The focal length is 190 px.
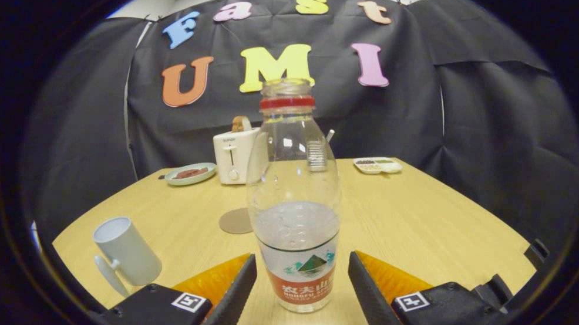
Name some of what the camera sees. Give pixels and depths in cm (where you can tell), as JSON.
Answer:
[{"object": "white toaster", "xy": [235, 155], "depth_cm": 51.4}, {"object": "coaster", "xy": [236, 221], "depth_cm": 34.2}, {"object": "bottle", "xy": [296, 199], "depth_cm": 10.9}, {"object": "wooden table", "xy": [420, 217], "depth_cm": 28.4}, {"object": "small white tray", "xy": [377, 165], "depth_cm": 56.0}, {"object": "pale plate", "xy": [189, 174]}]

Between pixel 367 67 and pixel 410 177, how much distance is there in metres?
0.630

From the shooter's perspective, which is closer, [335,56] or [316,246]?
[316,246]

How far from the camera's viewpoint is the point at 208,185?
53.9 cm

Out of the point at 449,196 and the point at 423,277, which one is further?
the point at 449,196

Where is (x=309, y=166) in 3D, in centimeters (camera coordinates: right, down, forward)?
(1.1, 0.2, 10.9)

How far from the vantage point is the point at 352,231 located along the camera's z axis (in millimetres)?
283

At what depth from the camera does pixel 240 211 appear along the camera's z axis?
377 millimetres

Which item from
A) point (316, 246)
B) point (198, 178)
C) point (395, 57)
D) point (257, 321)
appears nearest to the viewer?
point (316, 246)

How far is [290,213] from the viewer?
10.9 cm

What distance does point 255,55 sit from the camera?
0.799m

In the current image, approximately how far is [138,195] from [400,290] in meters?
0.774

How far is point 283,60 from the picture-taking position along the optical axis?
78.8cm

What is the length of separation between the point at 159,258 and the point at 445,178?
1.158 metres

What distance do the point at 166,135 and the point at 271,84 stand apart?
1.027 m

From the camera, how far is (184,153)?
888mm

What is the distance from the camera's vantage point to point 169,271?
0.691ft

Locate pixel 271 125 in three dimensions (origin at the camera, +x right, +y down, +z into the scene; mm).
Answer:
(-11, -26, 115)
